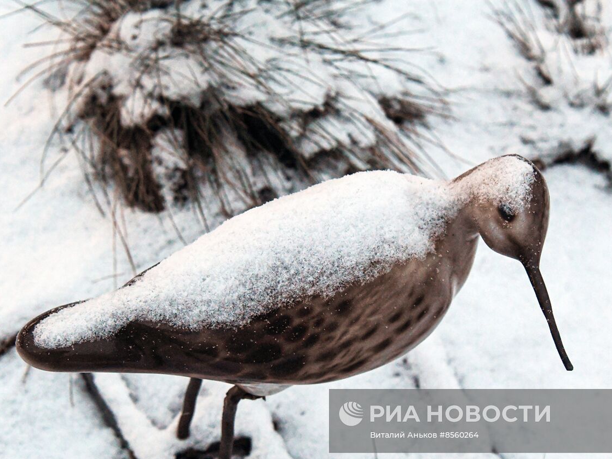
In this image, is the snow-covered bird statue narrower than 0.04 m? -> No
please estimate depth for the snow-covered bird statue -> 0.471 m
